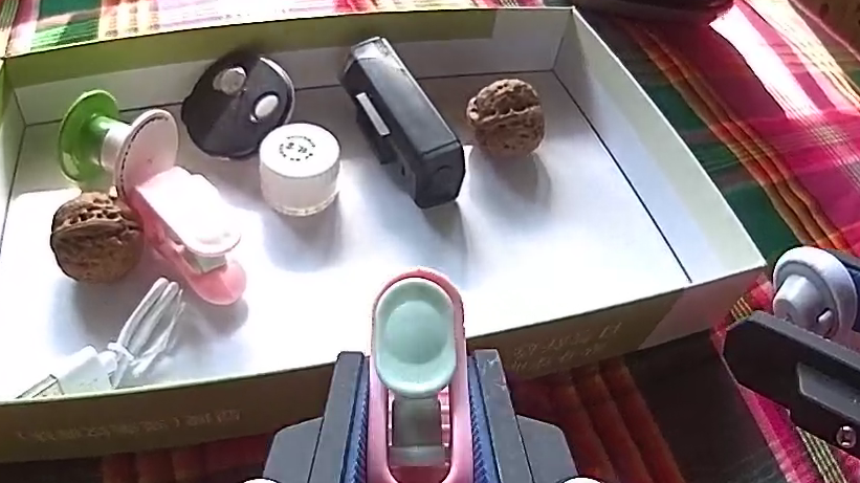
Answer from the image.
Do you think the black box at <401, 122> is narrow enough for the gripper fingers if they open to 1.1 centimeters?
[a] No
[b] Yes
a
Is the white jar skinnier than 1 centimeter?
[a] No
[b] Yes
a
How do I get the white jar at <300, 170> to the location of the black box at <401, 122>? Answer in camera directions: left/right, up/down, forward/back.
[a] right: 3.2 centimeters, up: 1.7 centimeters and forward: 1.2 centimeters
[b] left: 3.2 centimeters, up: 1.7 centimeters and forward: 1.2 centimeters
a
